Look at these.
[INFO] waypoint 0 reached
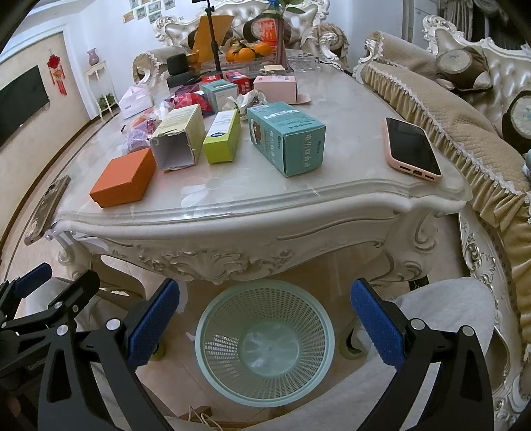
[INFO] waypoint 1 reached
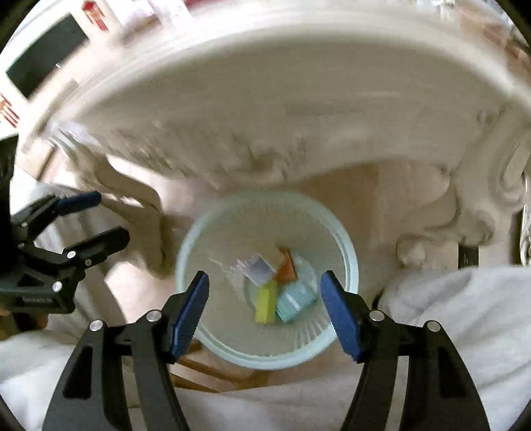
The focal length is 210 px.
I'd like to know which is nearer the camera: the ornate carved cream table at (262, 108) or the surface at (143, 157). the ornate carved cream table at (262, 108)
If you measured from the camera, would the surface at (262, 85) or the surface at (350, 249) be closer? the surface at (262, 85)
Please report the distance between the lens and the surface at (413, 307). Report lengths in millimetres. 196 millimetres
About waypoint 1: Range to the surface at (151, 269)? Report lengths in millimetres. 504 millimetres
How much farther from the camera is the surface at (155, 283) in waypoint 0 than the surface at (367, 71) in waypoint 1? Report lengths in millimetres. 557 millimetres
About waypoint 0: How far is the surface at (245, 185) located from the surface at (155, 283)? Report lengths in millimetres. 635 millimetres
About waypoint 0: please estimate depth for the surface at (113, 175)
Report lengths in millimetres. 197 millimetres
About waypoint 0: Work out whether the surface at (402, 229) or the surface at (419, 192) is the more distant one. the surface at (402, 229)
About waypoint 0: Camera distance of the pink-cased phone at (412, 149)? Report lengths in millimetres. 210 millimetres
